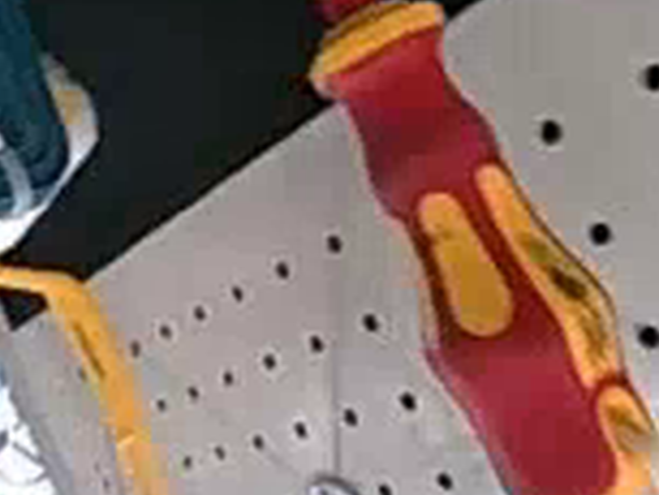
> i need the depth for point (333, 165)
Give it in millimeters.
326 millimeters
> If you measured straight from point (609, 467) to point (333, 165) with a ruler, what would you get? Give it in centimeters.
17.2 centimeters
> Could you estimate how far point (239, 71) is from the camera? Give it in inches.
14.7 inches
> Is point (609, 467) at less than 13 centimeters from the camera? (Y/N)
N
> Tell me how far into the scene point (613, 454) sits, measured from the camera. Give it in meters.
0.175 meters
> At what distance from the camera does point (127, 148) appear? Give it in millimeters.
434 millimeters
